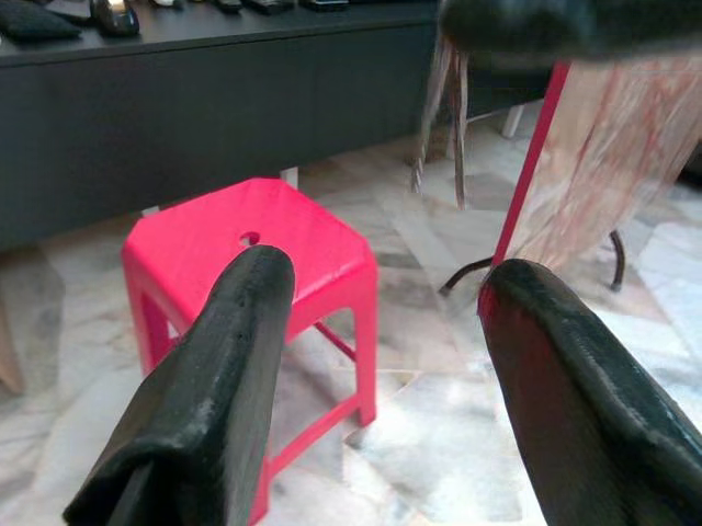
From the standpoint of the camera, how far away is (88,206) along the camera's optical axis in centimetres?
94.1

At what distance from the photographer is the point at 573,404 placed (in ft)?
0.211

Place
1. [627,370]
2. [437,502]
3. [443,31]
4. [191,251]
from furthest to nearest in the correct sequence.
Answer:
[437,502] → [191,251] → [443,31] → [627,370]

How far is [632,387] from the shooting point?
0.060m

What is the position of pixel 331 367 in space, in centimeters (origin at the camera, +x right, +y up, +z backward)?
(-4.8, -24.6, -101.4)

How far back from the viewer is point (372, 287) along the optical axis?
661 millimetres

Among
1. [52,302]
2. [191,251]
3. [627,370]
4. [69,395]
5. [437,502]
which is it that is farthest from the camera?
[52,302]

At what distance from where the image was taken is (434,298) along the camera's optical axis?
3.941 feet

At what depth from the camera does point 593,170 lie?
84.3 cm

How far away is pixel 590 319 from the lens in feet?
0.237

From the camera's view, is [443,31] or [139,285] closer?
[443,31]

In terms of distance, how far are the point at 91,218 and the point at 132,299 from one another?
35.9 centimetres

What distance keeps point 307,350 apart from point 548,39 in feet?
3.247

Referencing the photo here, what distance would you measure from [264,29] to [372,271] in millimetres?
640

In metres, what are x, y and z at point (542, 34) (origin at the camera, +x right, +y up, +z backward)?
(0.045, 0.053, -0.104)

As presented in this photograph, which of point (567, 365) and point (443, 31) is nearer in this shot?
point (567, 365)

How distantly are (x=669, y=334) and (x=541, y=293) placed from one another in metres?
1.357

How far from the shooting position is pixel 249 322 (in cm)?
6.9

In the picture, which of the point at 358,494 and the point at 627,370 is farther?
the point at 358,494

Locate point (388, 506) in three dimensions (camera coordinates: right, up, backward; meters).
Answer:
(0.065, -0.449, -0.802)

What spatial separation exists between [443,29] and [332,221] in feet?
1.847

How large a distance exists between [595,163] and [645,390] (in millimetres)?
894

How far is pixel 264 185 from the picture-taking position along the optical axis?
73.3cm
